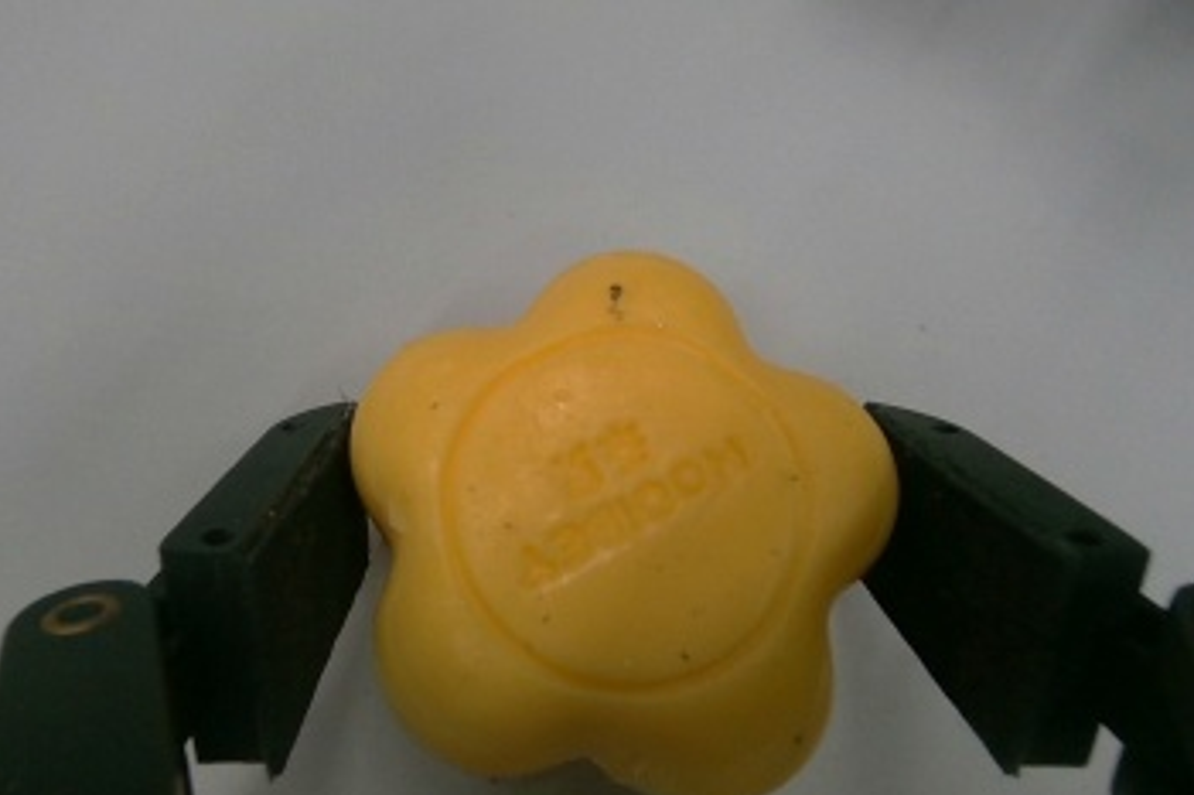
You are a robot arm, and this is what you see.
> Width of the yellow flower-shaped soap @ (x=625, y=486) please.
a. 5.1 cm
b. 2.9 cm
a.
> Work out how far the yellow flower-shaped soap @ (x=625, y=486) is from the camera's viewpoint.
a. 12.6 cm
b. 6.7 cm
b.
